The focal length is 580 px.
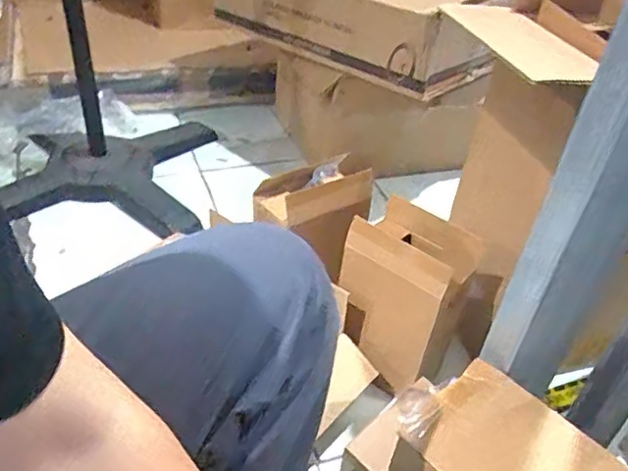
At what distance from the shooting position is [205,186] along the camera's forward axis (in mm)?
1390

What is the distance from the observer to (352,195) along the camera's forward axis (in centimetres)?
91.8

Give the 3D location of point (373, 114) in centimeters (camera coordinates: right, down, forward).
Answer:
(14.7, -30.1, 143.7)

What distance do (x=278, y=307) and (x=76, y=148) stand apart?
1077 millimetres

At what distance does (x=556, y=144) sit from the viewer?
807mm

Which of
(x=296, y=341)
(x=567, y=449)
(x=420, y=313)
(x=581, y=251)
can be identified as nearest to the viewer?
(x=296, y=341)

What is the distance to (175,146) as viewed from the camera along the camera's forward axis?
4.902 feet

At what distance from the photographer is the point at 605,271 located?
916mm

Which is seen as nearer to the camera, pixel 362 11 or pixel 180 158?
pixel 362 11

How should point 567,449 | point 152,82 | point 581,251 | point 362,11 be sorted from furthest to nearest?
point 152,82, point 362,11, point 581,251, point 567,449

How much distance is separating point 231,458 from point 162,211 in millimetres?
889

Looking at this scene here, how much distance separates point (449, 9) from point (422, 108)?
1.837ft

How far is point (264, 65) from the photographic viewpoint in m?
1.673

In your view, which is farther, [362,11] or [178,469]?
[362,11]

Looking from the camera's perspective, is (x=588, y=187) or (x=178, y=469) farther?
(x=588, y=187)

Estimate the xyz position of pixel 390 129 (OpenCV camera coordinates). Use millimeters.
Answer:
(188, -263, 1431)

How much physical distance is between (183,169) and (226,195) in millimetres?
137

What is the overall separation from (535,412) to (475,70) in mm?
732

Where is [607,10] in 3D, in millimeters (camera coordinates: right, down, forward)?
(384, -295, 752)

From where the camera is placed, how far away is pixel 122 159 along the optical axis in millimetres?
1317

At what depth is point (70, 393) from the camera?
1.035ft

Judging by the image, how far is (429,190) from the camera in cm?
145.4

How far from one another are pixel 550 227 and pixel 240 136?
0.882 meters
